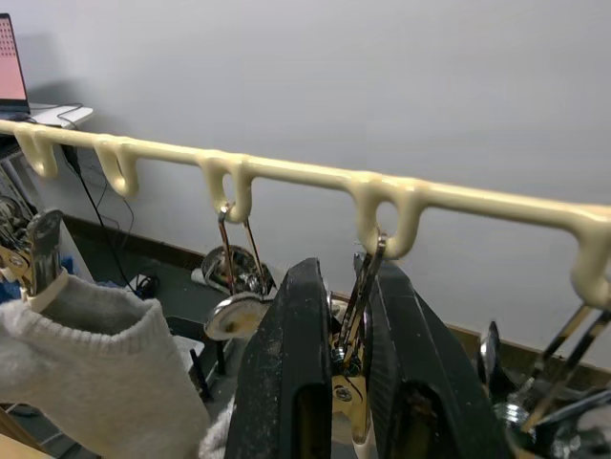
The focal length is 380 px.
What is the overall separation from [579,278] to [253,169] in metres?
0.071

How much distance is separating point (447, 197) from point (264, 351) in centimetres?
4.4

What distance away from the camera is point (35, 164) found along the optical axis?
0.409 feet

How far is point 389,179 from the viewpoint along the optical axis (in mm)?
74

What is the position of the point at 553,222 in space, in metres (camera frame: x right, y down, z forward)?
(0.045, 0.000, 0.066)

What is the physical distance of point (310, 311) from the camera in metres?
0.073

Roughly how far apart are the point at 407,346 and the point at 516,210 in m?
0.031

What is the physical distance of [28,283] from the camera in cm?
17.6

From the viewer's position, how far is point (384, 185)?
0.073 metres

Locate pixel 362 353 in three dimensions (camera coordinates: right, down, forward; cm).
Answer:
(1.3, 2.9, 8.3)

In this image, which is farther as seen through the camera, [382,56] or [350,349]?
[382,56]

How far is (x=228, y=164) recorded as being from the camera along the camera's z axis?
0.089 meters

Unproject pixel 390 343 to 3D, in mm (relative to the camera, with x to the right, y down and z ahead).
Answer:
(15, 21, 66)

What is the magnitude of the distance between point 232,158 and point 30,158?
0.269 ft

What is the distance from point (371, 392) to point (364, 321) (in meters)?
0.014

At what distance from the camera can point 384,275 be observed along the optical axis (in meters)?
0.081

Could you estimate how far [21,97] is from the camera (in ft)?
2.997

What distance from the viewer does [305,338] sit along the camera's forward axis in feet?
0.219
